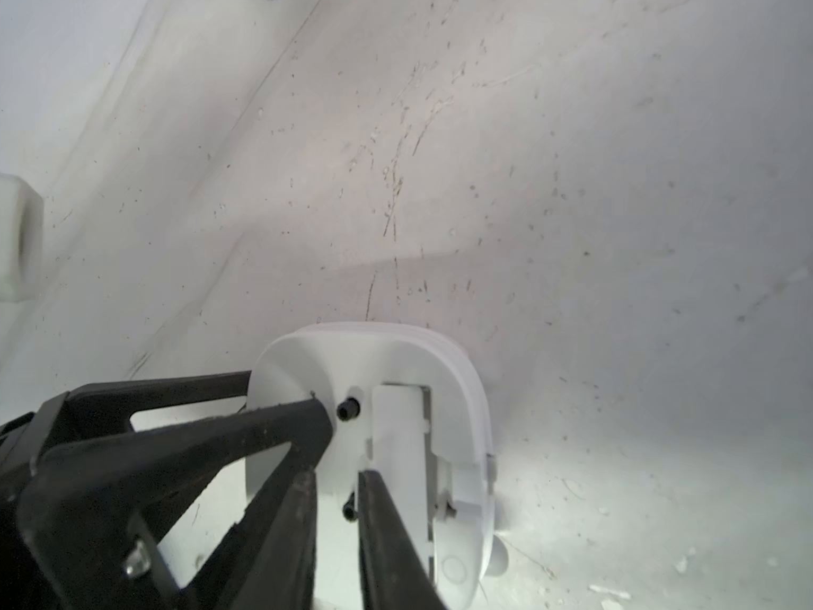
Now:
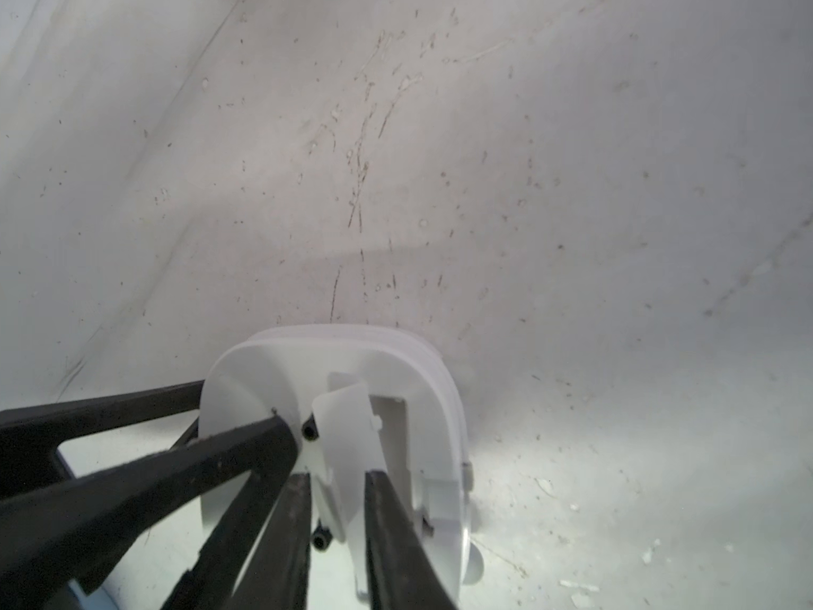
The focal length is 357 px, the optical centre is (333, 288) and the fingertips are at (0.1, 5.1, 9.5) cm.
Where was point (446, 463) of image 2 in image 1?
[469, 451]
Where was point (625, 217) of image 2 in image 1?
[651, 225]
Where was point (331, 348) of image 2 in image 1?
[364, 339]
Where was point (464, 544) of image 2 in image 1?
[486, 534]
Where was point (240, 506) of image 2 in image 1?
[281, 474]
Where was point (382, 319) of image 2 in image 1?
[414, 320]
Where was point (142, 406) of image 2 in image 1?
[199, 388]
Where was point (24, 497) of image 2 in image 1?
[115, 438]
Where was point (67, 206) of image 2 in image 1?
[140, 220]
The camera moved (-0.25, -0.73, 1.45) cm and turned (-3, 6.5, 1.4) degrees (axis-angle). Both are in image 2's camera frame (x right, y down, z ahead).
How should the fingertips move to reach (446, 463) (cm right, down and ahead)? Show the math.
Same point in image 1: (469, 451)
Lens distortion: small
Corrected for the turn = (469, 451) rotated by (3, -6.5, -1.4) degrees = (425, 421)
Shift in y = 421 − 463 = -42 px
Pixels from centre = 421 − 288 = 133 px
Depth = (focal length × move down − pixels from centre × move ahead) ÷ shift = (357 × (-0.73) − 133 × 1.45) ÷ (-42) = (-260.61 − 192.85) ÷ (-42) = -453.46 ÷ (-42) = 10.8 cm
Right of the camera ≈ 3.4 cm
Down from the camera ≈ 5.0 cm
Offset = (right, down, depth) − fingertips = (3.4, 5.0, 10.8) − (0.1, 5.1, 9.5) = (3.3, -0.1, 1.3) cm
Would closing now pinch that exact spot? maybe
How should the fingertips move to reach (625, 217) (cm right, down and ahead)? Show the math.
Same point in image 1: (651, 225)
Lens distortion: small
Corrected for the turn = (651, 225) rotated by (3, -6.5, -1.4) degrees = (586, 205)
Shift in x = 586 − 625 = -39 px
Pixels from centre = 586 − 333 = 253 px
Depth = (focal length × move right − pixels from centre × move ahead) ÷ shift = (357 × (-0.25) − 253 × 1.45) ÷ (-39) = (-89.25 − 366.85) ÷ (-39) = -456.1 ÷ (-39) = 11.7 cm
Right of the camera = (x − centre x) × depth ÷ focal length = (625 − 333) × 11.7 ÷ 357 = 9.6 cm
Down from the camera = (y − centre y) × depth ÷ focal length = (217 − 288) × 11.7 ÷ 357 = -2.3 cm
Offset = (right, down, depth) − fingertips = (9.6, -2.3, 11.7) − (0.1, 5.1, 9.5) = (9.5, -7.4, 2.2) cm
Would closing now pinch that exact spot? no
